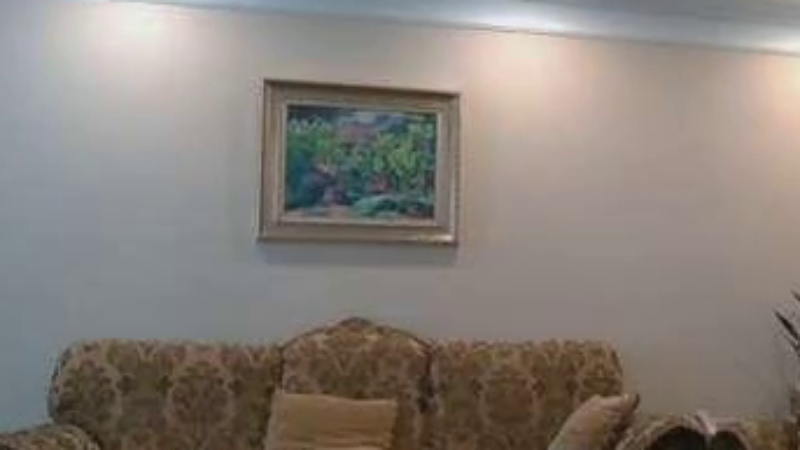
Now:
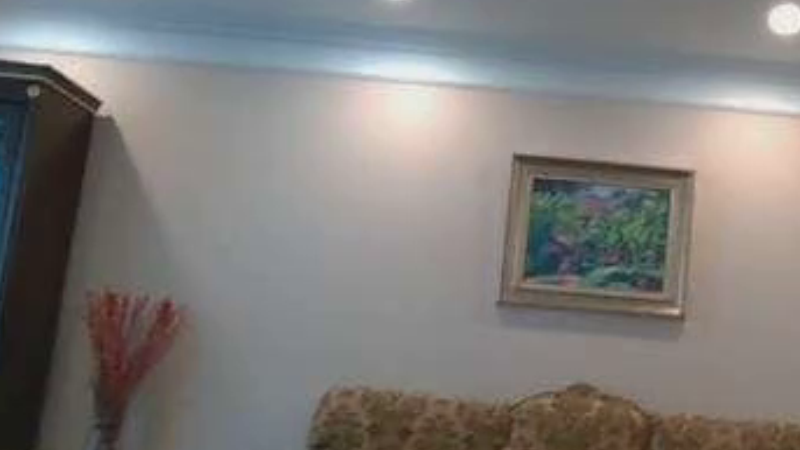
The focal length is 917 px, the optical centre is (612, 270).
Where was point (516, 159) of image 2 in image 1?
[267, 85]
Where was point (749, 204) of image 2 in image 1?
[518, 125]
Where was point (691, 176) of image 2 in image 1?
[456, 98]
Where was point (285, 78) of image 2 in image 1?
out of view
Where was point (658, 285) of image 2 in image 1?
[429, 212]
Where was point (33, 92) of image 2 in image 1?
out of view
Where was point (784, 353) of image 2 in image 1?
[560, 272]
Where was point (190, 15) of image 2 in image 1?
out of view
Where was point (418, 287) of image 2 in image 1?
[165, 227]
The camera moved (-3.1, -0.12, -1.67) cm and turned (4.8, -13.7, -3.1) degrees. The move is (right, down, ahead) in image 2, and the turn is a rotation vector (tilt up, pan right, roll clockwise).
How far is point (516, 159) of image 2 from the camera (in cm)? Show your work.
Same point in image 1: (267, 85)
Lens distortion: small
With the camera's turn undone = (267, 85) rotated by (-4.8, 13.7, 3.1) degrees = (511, 161)
Parallax in x = 511 - 516 = -5 px, too small to triangulate
Depth by eye ≈ 398.3 cm
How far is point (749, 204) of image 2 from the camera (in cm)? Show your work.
Same point in image 1: (518, 125)
Lens distortion: small
With the camera's turn undone = (518, 125) rotated by (-4.8, 13.7, 3.1) degrees = (744, 204)
Parallax in x = 744 - 749 = -5 px, too small to triangulate
Depth by eye ≈ 403.0 cm
